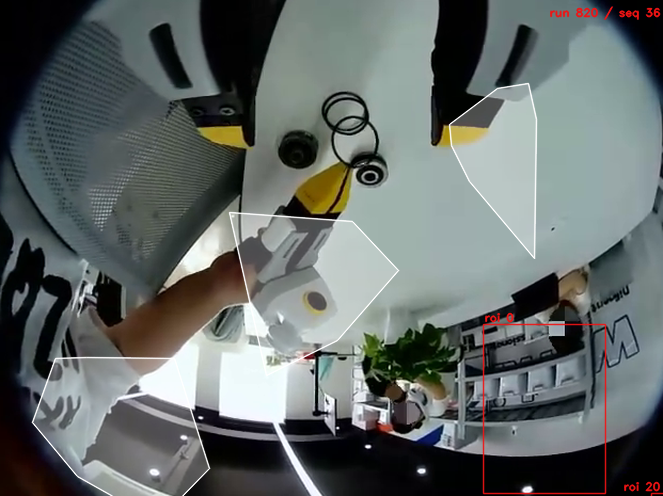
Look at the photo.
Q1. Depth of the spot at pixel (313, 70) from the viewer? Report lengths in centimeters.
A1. 15.8

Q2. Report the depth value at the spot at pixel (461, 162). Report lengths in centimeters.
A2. 23.6

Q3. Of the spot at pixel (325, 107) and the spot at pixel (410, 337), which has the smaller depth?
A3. spot at pixel (325, 107)

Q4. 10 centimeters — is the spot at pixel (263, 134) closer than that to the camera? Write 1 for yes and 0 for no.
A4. 0

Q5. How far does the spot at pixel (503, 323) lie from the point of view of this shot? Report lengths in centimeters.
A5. 172.2

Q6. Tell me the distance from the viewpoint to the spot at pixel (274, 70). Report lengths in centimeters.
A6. 15.6

